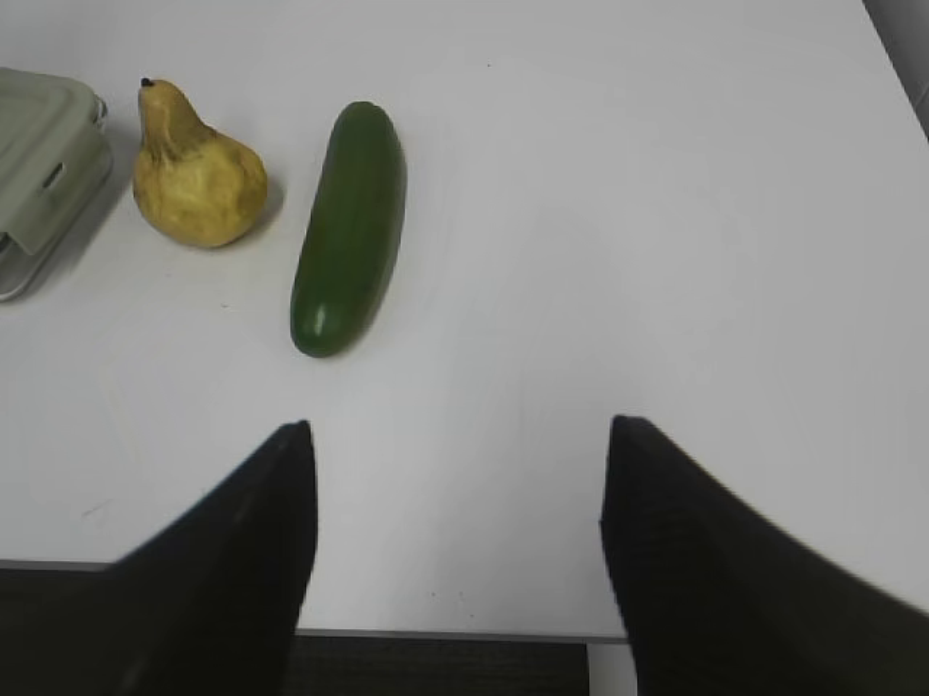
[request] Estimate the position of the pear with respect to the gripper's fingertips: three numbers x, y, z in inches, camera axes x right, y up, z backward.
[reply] (-5.6, 4.0, -10.3)
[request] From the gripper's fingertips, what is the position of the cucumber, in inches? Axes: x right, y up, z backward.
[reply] (-2.4, 3.2, -10.6)
